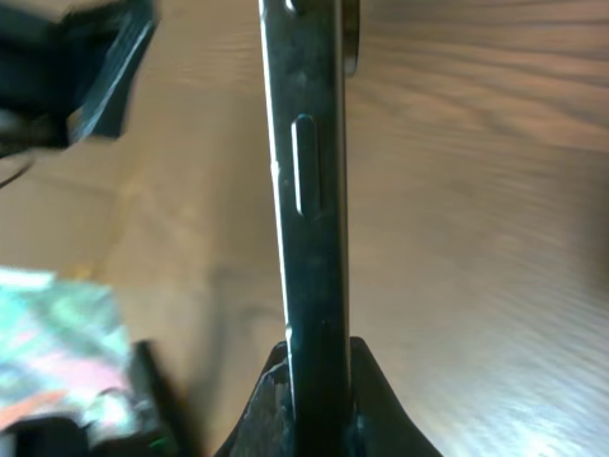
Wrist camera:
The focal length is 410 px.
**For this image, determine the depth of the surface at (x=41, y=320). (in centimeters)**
89.5 cm

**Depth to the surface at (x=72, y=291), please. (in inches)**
35.8 in

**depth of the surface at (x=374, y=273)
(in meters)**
0.285 m

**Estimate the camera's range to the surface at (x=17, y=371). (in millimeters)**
901 mm

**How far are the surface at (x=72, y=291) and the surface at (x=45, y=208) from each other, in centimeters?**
19.7 cm

